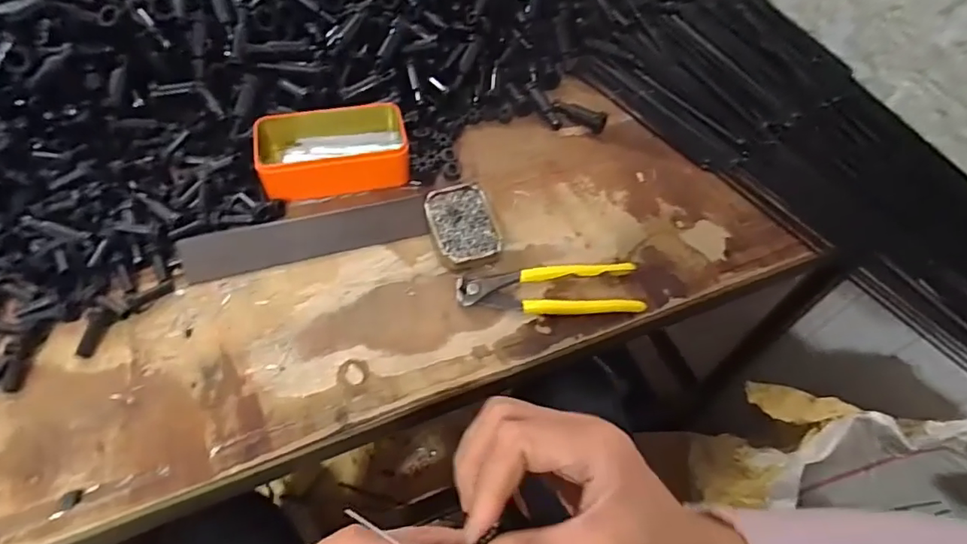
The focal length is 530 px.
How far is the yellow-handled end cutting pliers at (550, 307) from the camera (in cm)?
48.1
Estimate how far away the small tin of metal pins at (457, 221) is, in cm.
51.2
